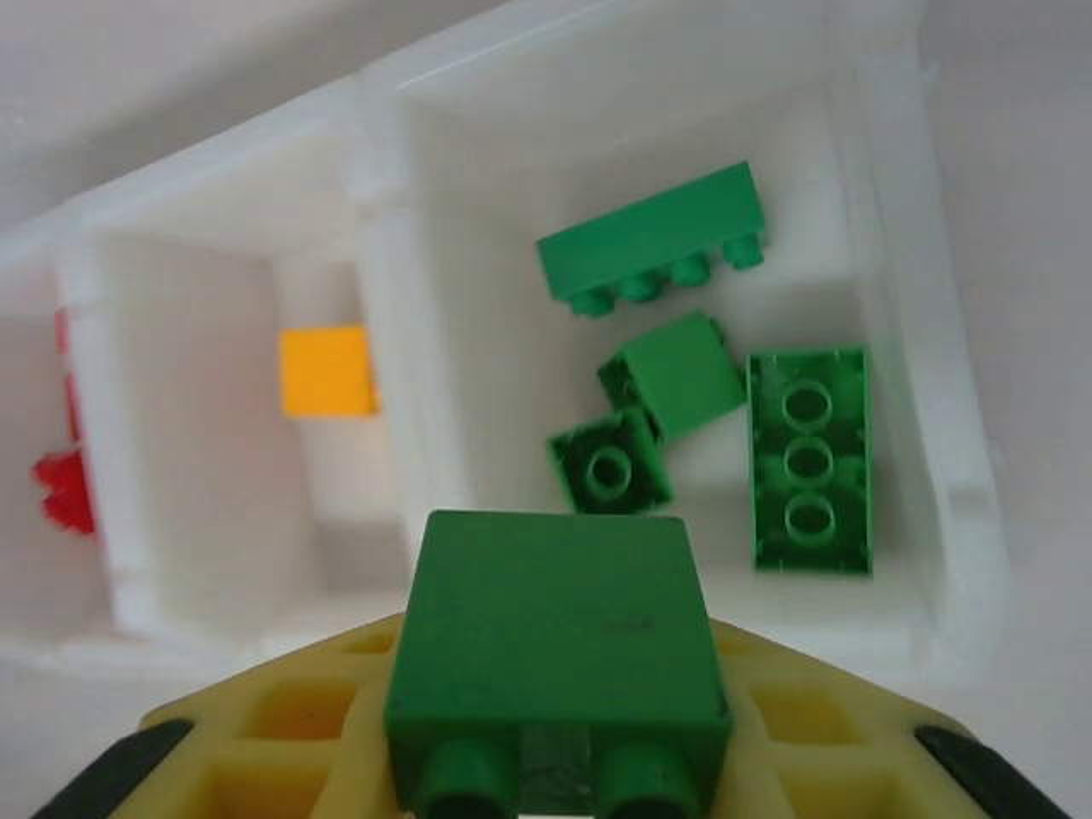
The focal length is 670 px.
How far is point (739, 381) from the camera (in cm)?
19.8
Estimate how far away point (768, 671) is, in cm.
7.4
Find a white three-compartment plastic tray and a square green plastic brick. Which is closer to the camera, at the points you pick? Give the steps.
White three-compartment plastic tray: pixel (388, 200), depth ~ 16.9 cm
Square green plastic brick: pixel (558, 690), depth ~ 6.1 cm
Comparison: 6.1 < 16.9
Closer: square green plastic brick
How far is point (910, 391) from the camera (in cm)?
13.6
